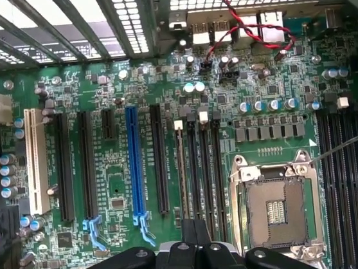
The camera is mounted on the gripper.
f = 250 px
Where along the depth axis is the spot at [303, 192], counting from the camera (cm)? 21.9
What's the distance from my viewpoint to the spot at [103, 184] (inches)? 8.6
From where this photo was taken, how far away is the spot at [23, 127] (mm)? 210
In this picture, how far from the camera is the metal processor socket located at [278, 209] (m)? 0.220
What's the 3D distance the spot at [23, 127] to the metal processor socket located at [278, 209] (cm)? 22.9
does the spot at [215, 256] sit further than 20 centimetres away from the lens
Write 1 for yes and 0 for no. 0
